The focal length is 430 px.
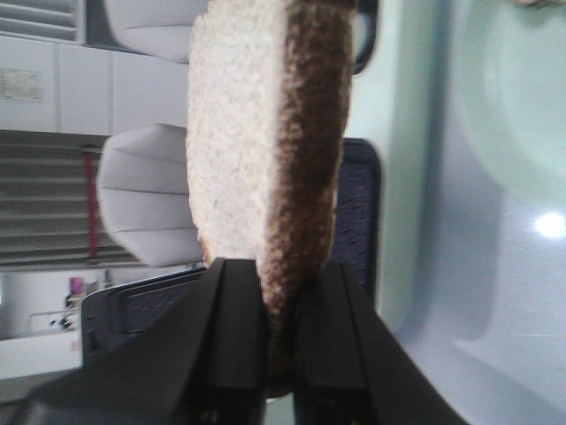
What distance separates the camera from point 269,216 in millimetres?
92

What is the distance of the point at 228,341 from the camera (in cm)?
8.2

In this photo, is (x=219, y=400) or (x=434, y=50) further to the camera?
(x=434, y=50)

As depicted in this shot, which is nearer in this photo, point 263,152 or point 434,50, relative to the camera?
point 263,152

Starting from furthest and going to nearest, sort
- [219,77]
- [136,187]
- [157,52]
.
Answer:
1. [136,187]
2. [157,52]
3. [219,77]

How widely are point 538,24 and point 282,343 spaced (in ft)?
0.820

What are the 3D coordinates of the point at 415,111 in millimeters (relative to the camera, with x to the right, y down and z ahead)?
(88, -55, 292)

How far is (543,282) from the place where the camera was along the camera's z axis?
25.3cm

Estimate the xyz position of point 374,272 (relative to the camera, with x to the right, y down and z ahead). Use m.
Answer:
(0.063, 0.055, 0.302)

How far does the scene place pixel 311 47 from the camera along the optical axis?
0.270ft

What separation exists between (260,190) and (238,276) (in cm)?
2.2

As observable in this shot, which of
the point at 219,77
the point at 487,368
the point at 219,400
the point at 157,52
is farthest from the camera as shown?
the point at 157,52

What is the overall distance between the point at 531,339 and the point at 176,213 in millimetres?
1374

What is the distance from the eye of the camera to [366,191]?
1.018 feet

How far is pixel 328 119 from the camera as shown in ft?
0.281

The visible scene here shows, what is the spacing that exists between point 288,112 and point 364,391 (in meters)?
0.051

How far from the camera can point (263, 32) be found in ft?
0.317

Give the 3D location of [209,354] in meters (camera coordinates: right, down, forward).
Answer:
(-0.014, 0.029, 0.079)

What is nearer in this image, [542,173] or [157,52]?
[542,173]

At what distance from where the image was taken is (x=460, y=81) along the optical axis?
280 millimetres

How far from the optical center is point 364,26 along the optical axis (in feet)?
0.991

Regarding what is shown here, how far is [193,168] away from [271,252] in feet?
0.327

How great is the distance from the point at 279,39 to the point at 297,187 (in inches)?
1.14
